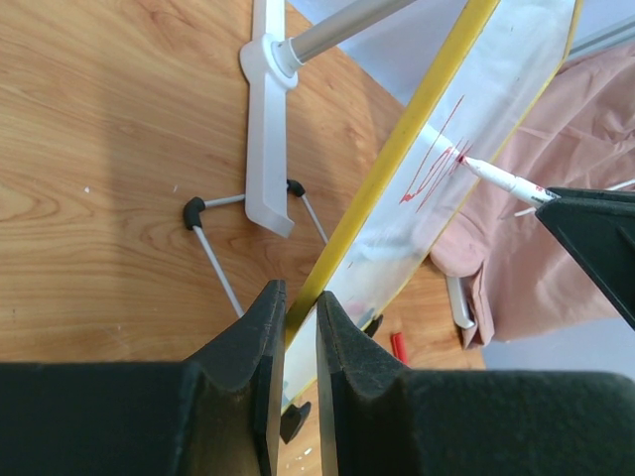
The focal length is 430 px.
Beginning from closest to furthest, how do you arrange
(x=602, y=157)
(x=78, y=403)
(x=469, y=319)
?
(x=78, y=403) → (x=602, y=157) → (x=469, y=319)

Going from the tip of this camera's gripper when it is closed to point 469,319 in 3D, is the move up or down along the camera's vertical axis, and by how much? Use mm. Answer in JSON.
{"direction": "down", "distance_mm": 116}

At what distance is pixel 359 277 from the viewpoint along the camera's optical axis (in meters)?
0.170

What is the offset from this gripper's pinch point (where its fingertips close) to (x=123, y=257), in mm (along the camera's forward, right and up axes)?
(90, -104, 9)

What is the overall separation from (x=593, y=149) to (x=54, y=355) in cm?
67.3

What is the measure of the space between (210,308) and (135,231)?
0.233 ft

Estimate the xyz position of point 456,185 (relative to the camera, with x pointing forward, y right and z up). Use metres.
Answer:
(0.237, 0.076, 0.028)

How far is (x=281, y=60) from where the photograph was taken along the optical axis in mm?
394

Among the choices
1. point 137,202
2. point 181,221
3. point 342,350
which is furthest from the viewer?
point 181,221

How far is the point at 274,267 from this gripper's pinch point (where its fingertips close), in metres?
0.208

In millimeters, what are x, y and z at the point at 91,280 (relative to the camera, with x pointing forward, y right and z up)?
(219, -118, -22)

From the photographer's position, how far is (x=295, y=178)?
0.424m

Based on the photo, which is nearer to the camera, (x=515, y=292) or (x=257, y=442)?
(x=257, y=442)

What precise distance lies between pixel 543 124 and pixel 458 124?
52.5cm

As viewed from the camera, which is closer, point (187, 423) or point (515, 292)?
point (187, 423)

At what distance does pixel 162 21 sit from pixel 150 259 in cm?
19.1

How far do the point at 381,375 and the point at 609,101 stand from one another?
25.62 inches

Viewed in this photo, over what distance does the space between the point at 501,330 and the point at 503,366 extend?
101mm

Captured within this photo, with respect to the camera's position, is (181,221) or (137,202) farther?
(181,221)

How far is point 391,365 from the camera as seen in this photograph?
8.1 centimetres

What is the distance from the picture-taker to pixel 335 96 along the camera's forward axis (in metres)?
0.575

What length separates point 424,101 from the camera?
0.112 m

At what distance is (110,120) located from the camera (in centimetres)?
25.7

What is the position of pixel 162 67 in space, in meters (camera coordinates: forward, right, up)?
(0.308, -0.113, 0.124)

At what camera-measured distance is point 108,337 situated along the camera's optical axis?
0.218 metres

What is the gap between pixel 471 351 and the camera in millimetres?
757

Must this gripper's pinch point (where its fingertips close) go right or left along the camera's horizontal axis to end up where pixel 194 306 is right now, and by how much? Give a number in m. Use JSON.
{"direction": "left", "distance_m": 0.073}
